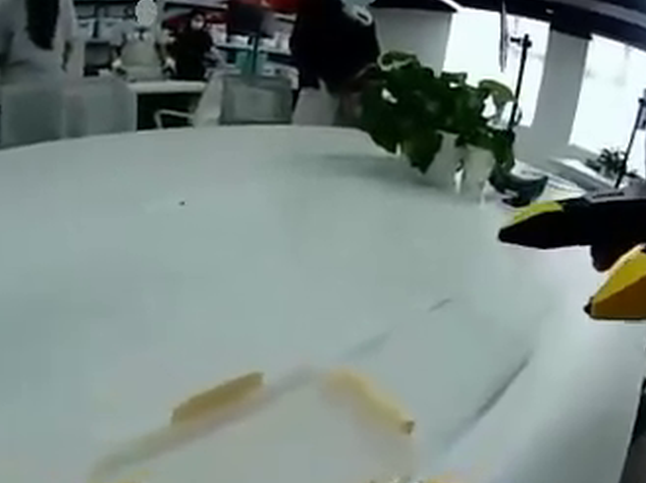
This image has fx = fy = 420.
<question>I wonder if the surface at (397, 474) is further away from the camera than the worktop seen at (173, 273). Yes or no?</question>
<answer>no</answer>
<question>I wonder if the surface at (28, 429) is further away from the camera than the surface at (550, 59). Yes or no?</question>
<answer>no</answer>
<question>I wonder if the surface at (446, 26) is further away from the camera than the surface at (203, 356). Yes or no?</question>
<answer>yes</answer>
